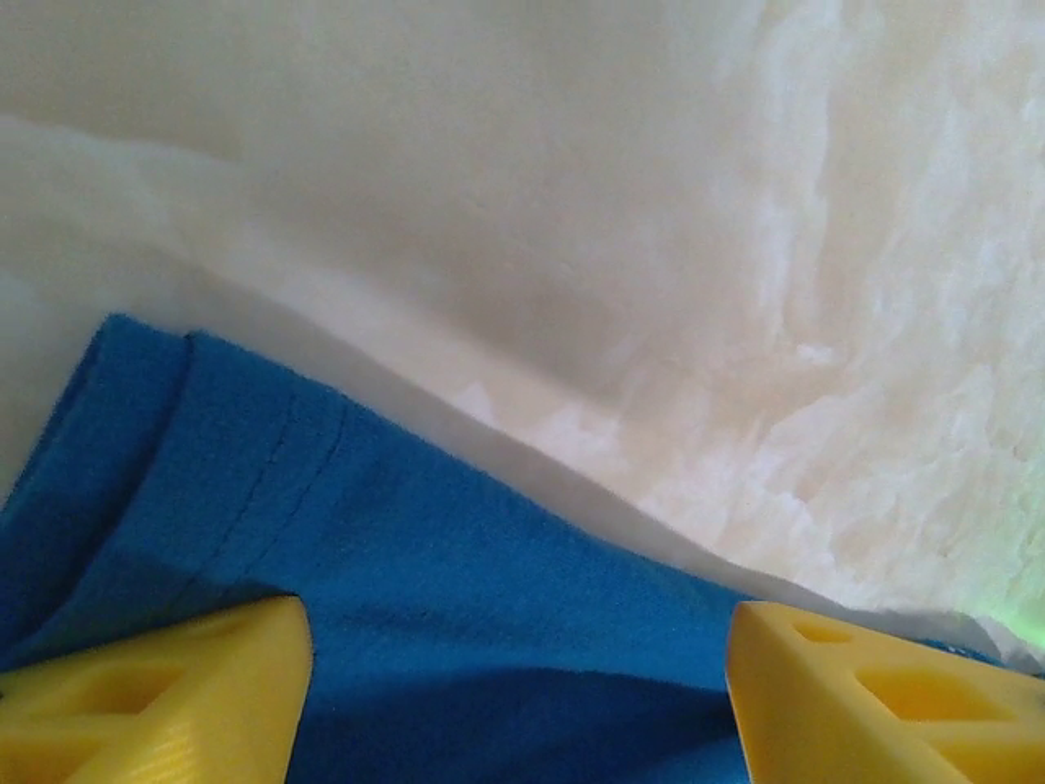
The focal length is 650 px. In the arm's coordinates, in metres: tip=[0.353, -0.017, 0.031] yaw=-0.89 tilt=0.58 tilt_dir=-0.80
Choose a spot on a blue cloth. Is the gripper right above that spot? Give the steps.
Blue cloth: at (498, 645)
Spot straight below the gripper: (472, 582)
Gap right in the picture ≈ 0.006 m
Gap up in the picture ≈ -0.018 m
Picture right, in the arm's axes = (cos(yaw), sin(yaw)) = (cos(-0.89), sin(-0.89)) = (0.629, -0.777)
Picture up, in the arm's axes = (-sin(yaw), cos(yaw)) = (0.777, 0.629)
Move = gap right · picture right + gap up · picture up = 0.006 · (0.629, -0.777) + (-0.018) · (0.777, 0.629) = (-0.010, -0.016) m
Goal = tip + move = (0.353, -0.017) + (-0.010, -0.016) = (0.343, -0.033) m
Distance to move = √((-0.010)² + (-0.016)²) = 0.019 m
Lined up (within 0.02 m)? 0.019 < 0.02, so yes
